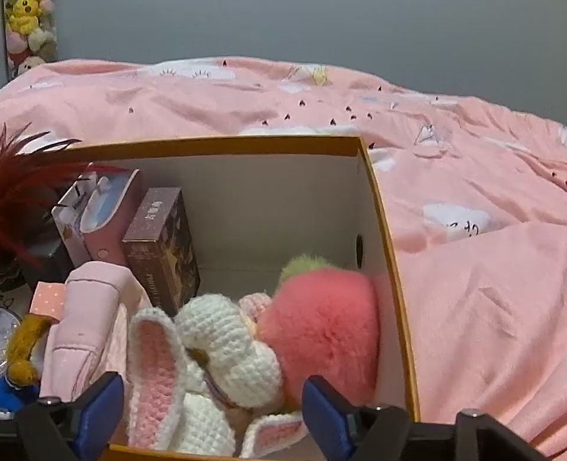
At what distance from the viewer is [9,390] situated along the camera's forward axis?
7.43 inches

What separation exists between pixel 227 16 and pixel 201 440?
2.08m

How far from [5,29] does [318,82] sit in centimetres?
171.4

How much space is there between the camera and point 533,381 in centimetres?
23.1

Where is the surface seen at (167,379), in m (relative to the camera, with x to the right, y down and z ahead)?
(-0.052, 0.067, 0.186)

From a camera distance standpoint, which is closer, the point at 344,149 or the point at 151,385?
the point at 151,385

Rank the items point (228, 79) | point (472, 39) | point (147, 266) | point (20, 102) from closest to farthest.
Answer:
point (147, 266)
point (20, 102)
point (228, 79)
point (472, 39)

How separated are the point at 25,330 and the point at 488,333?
11.03 inches

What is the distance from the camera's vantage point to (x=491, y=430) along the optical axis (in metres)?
0.08

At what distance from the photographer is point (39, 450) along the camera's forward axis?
0.06 meters

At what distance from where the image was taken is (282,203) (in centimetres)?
32.3

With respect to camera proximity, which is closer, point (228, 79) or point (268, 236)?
point (268, 236)

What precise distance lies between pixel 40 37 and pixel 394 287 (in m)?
2.28

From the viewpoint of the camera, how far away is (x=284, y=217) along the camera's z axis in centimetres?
33.1

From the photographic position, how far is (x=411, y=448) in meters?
0.08

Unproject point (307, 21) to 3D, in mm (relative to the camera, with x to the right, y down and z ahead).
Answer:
(144, -988, 1932)

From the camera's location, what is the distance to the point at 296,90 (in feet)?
2.92

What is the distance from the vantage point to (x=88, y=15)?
189.6 cm

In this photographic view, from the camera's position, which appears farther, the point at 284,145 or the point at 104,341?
the point at 284,145

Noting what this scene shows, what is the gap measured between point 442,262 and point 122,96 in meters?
0.49

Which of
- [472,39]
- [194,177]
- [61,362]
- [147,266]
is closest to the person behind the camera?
[61,362]

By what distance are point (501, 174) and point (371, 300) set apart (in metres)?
0.62

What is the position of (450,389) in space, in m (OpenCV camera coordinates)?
(0.101, 0.090, 0.236)
